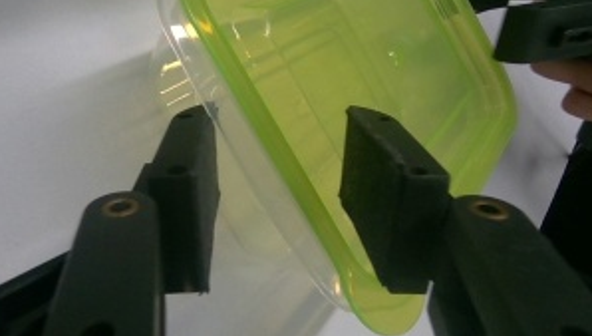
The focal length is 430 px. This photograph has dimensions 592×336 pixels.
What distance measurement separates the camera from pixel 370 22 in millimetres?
190

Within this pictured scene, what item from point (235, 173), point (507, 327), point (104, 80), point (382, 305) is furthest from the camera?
point (235, 173)

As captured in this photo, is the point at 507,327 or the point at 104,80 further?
the point at 104,80

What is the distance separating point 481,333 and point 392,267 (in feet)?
0.071

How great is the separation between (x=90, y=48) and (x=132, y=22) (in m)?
0.019

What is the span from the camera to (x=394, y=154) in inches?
3.44

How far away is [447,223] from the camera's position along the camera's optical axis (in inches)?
3.19

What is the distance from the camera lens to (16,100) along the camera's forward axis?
107 millimetres

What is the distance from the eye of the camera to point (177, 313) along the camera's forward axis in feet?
0.405

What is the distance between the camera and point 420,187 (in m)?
0.081

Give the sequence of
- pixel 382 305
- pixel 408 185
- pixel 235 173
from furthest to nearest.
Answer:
pixel 235 173 → pixel 382 305 → pixel 408 185

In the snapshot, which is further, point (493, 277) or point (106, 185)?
point (106, 185)

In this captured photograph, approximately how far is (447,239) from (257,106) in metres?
0.049

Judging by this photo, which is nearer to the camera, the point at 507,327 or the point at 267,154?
the point at 507,327

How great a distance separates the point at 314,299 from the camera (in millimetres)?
161

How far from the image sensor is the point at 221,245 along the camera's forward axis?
0.457 feet

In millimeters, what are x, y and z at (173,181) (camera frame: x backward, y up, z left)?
(-75, -2, 22)

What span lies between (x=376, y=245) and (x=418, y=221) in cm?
1.2

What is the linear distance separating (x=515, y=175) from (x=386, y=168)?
0.849 feet

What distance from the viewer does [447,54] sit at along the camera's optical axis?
0.201m

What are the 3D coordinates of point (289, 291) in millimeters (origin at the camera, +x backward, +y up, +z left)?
(-153, -43, 3)

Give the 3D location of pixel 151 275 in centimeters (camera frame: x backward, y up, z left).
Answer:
(-5.8, -1.5, 2.0)
